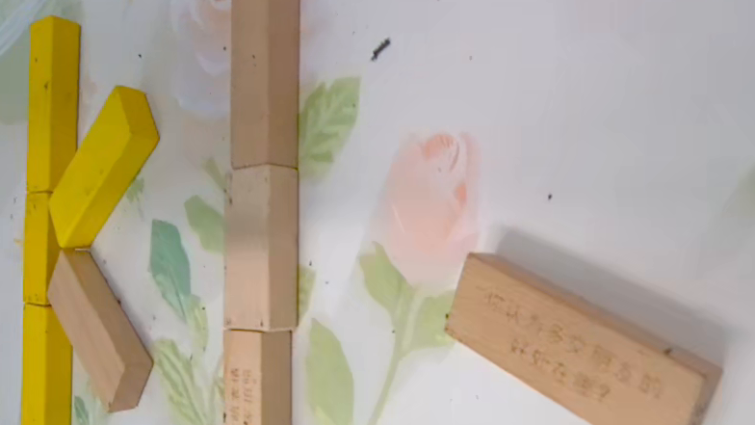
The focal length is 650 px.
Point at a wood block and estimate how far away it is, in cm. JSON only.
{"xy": [641, 387], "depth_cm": 16.2}
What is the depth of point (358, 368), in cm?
23.9
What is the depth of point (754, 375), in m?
0.16
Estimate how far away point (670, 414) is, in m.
0.16
